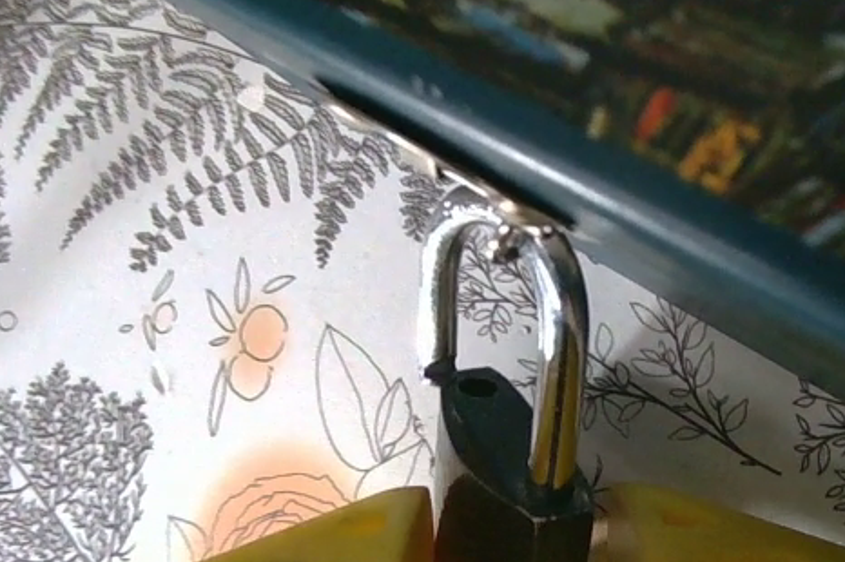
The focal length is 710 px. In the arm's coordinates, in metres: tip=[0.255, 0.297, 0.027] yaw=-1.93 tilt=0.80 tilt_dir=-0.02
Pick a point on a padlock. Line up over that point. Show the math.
Padlock: at (505, 533)
Spot straight below the gripper: (519, 520)
Gap right in the picture: about 0.004 m
Gap up in the picture: about 0.000 m
Picture right, in the arm's axes = (cos(yaw), sin(yaw)) = (cos(-1.93), sin(-1.93)) = (-0.352, -0.936)
Picture up, in the arm's axes = (-sin(yaw), cos(yaw)) = (0.936, -0.352)
Move = gap right * picture right + gap up * picture up = 0.004 * (-0.352, -0.936) + 0.000 * (0.936, -0.352) = (-0.001, -0.004) m
Target = tip + move = (0.255, 0.297) + (-0.001, -0.004) = (0.254, 0.293) m
Distance to move = sqrt((-0.001)^2 + (-0.004)^2) = 0.004 m
Already lined up (within 0.02 m)? 0.004 < 0.02, so yes
